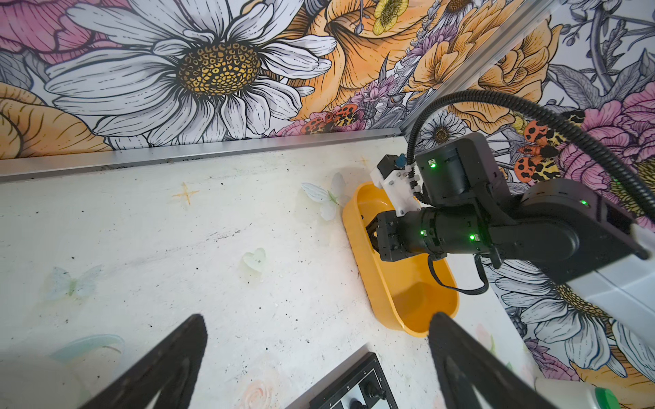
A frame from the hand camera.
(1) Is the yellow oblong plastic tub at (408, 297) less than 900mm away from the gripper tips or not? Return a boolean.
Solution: True
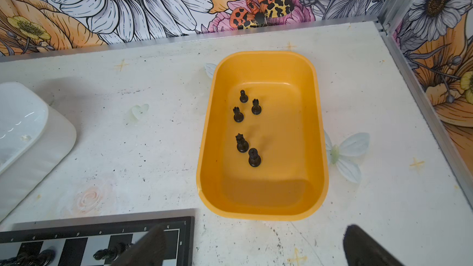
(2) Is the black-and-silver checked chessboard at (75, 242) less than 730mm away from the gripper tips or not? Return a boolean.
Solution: True
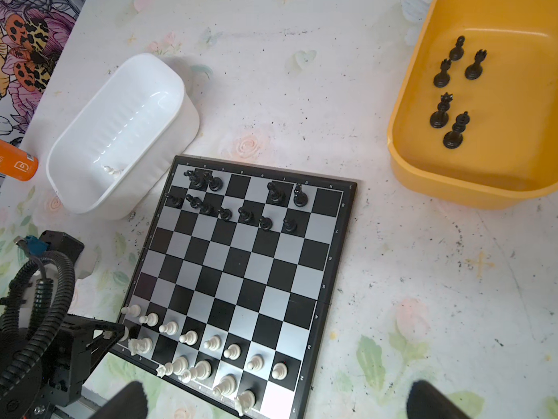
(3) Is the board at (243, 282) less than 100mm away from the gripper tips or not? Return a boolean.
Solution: False
